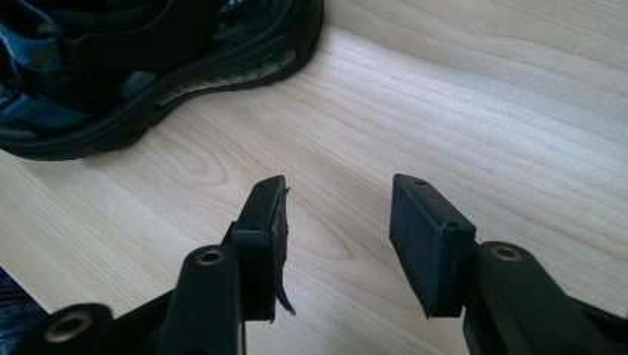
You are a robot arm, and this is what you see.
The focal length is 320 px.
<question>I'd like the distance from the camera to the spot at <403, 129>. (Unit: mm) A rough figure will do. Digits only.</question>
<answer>155</answer>
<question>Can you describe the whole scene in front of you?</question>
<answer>I see a pale surface with a wood-grain pattern, with a dark sandal-like shoe in the upper left. My two black gripper fingers reach in from the bottom, and a bit of dark blue fabric shows at the lower left edge.</answer>
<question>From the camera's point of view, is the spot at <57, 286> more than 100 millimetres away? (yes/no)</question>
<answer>yes</answer>
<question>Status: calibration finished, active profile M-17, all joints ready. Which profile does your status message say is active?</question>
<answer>The active profile is M-17.</answer>
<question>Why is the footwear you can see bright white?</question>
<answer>It isn't white; it's mostly black.</answer>
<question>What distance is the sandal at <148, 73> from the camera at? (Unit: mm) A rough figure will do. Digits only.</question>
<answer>159</answer>
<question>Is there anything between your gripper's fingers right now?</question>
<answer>No, my gripper is open and isn't holding anything.</answer>
